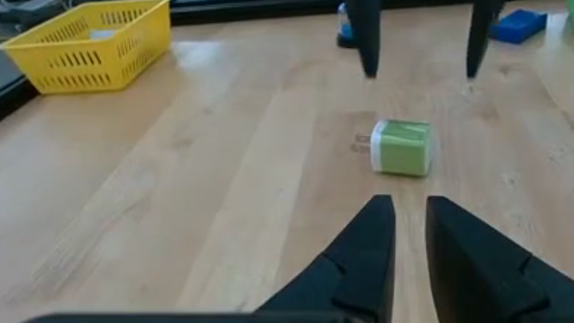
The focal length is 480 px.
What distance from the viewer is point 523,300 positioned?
0.06 m

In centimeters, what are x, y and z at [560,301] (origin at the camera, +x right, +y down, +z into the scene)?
(3.5, 1.8, 5.7)

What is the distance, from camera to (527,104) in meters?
0.34

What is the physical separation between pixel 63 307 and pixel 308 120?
203 mm

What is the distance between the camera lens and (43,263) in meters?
0.29

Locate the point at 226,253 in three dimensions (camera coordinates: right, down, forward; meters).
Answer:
(-0.031, 0.049, 0.267)

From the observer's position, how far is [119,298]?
255 mm

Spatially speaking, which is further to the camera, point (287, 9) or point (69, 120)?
point (287, 9)

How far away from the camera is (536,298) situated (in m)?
0.06

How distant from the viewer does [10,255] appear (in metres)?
0.30

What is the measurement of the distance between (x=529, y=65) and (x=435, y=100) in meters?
0.10

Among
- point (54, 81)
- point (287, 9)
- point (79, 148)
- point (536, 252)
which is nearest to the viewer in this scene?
point (536, 252)

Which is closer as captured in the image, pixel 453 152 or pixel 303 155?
pixel 453 152

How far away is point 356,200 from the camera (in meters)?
0.28

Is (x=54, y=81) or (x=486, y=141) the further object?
(x=54, y=81)

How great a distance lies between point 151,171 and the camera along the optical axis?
35.3cm

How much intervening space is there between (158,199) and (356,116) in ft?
0.51

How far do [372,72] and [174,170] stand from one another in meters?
0.15

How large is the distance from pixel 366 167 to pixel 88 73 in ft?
1.01

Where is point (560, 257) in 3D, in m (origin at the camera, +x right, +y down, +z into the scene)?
(0.132, 0.047, 0.215)

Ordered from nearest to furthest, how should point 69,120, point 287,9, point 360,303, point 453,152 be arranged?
point 360,303 < point 453,152 < point 69,120 < point 287,9

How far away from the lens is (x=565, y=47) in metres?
0.41

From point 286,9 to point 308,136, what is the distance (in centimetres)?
32.9
